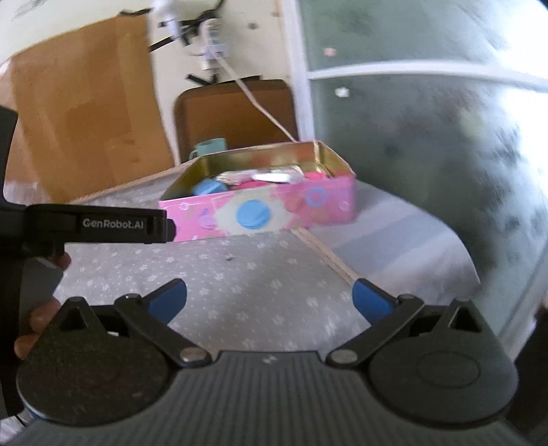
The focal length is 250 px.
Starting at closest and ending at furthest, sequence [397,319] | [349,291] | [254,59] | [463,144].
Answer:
[397,319] < [349,291] < [463,144] < [254,59]

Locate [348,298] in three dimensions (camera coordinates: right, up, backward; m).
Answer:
(0.085, -0.082, -0.247)

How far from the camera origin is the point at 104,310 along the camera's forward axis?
0.07 m

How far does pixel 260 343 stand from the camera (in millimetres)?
213

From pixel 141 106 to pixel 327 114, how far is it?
507 mm

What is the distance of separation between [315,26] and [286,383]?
75.5 centimetres

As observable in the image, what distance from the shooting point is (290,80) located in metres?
0.71

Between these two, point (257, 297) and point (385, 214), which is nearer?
point (257, 297)

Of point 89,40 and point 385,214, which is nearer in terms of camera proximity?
point 385,214

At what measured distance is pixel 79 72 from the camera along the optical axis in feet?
1.44

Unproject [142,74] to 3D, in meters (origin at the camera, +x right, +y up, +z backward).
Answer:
(-0.324, 0.378, -0.533)

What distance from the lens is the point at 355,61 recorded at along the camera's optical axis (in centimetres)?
48.2

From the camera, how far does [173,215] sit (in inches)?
14.24

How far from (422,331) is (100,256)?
45.4cm

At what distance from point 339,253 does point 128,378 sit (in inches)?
11.54

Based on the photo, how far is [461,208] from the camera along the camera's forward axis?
1.187ft

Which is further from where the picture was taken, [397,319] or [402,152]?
[402,152]

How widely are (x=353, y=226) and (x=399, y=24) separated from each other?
40.2cm

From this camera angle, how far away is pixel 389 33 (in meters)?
0.36

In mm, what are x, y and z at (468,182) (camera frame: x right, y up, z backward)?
(348, 62, -336)

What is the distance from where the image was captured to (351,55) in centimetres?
48.3

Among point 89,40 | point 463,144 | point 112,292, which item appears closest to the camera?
point 112,292

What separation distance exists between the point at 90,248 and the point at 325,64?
0.70m
